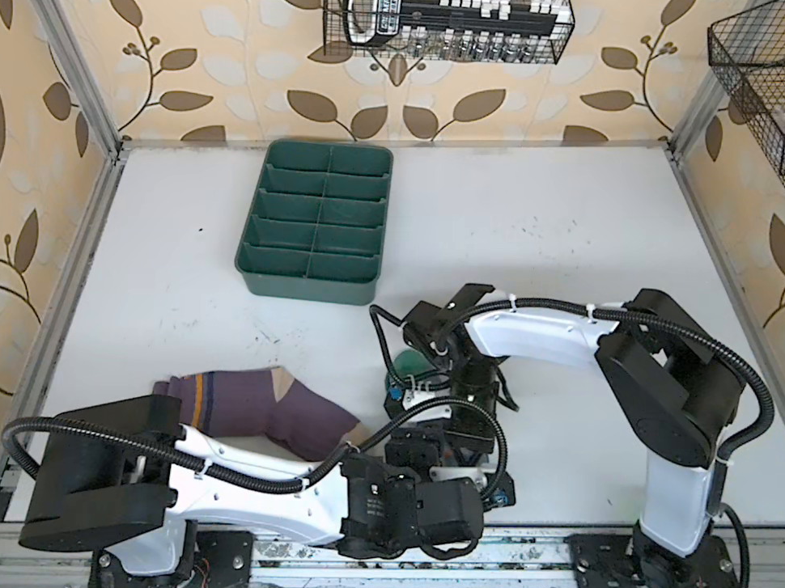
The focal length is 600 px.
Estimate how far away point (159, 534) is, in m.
0.410
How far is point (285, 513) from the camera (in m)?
0.490
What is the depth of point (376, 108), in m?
1.200
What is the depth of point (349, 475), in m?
0.554
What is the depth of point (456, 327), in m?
0.660
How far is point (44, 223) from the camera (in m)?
1.022
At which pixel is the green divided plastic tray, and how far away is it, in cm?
(311, 234), 101.2 cm
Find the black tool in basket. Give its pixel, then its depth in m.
(379, 10), 0.847 m
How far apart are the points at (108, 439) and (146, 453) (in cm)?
7.5
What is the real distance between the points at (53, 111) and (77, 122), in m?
0.090
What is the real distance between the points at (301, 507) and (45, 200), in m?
0.758
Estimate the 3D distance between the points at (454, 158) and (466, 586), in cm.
74.4
